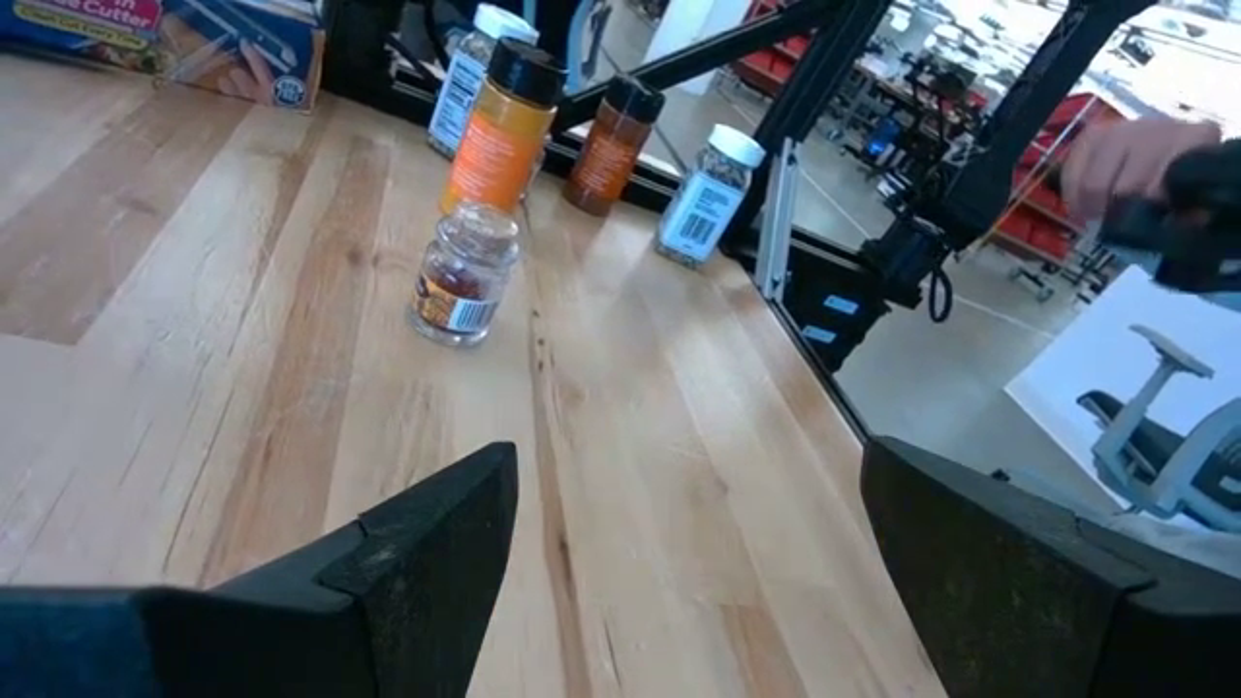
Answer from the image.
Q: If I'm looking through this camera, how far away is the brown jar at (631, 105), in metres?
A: That's 0.477 metres.
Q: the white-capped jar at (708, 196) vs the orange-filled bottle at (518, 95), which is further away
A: The white-capped jar, it's more distant.
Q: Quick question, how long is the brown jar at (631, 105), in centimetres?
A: I make the brown jar at (631, 105) about 10.5 centimetres.
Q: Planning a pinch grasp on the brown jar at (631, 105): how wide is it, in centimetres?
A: My estimate is 4.3 centimetres.
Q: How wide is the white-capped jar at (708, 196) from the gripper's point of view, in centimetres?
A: 4.5 centimetres wide.
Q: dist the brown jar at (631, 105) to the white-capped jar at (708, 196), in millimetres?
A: approx 91 millimetres
